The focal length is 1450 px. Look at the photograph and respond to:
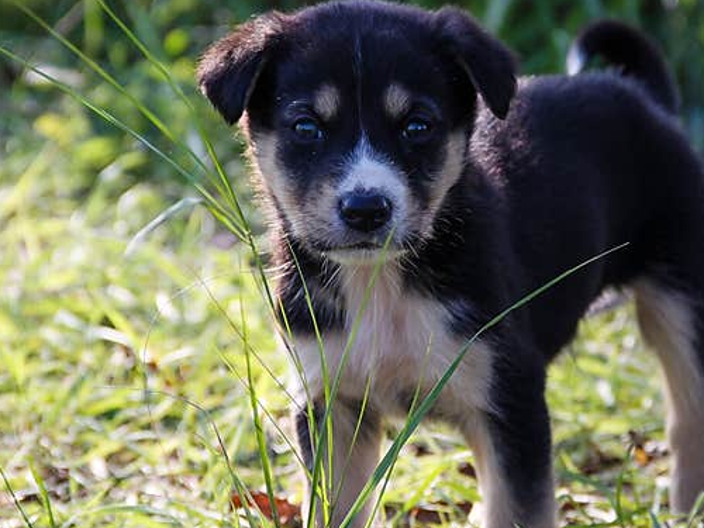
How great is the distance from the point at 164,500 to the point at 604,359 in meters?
1.80

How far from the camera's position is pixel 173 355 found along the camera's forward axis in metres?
4.56

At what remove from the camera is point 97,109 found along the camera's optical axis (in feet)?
9.32

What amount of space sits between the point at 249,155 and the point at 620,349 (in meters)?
2.06

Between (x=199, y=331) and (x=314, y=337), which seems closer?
(x=314, y=337)

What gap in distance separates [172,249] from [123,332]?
1.04 meters

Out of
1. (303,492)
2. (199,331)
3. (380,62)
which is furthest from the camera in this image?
(199,331)

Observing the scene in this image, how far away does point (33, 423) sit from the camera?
4475 mm

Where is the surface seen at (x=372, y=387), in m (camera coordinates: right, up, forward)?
(0.05, -0.29, 3.35)

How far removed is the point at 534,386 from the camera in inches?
132

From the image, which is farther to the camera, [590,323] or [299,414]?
[590,323]

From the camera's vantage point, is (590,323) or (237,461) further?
(590,323)

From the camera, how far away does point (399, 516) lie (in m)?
3.85

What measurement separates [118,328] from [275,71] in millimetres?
1710

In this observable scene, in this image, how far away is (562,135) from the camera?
381cm

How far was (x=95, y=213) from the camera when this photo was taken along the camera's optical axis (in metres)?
5.83

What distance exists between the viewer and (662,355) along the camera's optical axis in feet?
13.6

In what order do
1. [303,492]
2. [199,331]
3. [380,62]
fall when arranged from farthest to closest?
[199,331], [303,492], [380,62]

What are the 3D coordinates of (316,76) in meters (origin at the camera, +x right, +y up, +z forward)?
(-0.08, 0.41, 3.23)

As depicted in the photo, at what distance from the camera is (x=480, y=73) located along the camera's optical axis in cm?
324

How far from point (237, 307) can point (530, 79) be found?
4.94ft

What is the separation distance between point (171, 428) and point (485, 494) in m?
1.47

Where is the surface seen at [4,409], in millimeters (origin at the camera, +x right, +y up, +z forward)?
(-1073, -450, 4507)
